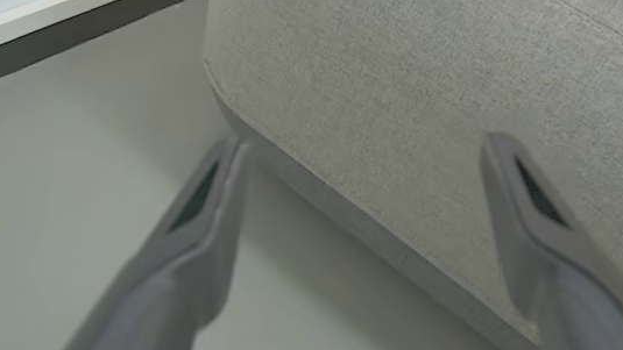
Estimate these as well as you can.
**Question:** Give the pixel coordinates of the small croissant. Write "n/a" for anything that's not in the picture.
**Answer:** n/a

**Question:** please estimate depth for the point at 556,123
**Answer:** 32.0 cm

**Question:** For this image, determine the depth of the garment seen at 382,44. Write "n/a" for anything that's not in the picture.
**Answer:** n/a

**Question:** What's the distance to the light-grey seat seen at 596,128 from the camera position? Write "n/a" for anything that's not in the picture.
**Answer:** 31.0 cm

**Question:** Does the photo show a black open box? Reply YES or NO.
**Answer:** NO

